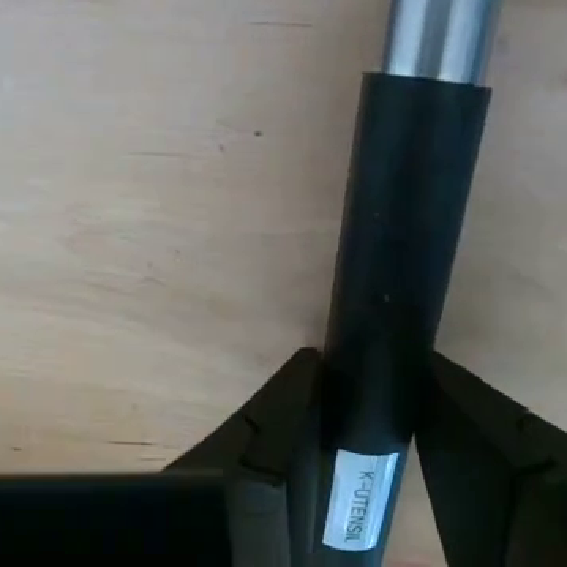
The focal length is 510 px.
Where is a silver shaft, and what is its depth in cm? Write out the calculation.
Pixel: (441, 35)
Endpoints: (388, 30), (488, 42)
Size in pixels = √((488 − 388)² + (42 − 30)²) = 101 px
Physical size ≈ 1.4 cm
Distance = focal length × physical size ÷ size in pixels = 510 × 1.4 ÷ 101 = 7.1 cm
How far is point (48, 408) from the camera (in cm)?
11.6
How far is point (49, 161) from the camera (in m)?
0.096
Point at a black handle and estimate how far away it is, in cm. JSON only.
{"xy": [389, 392], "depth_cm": 8.7}
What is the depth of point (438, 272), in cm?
8.2
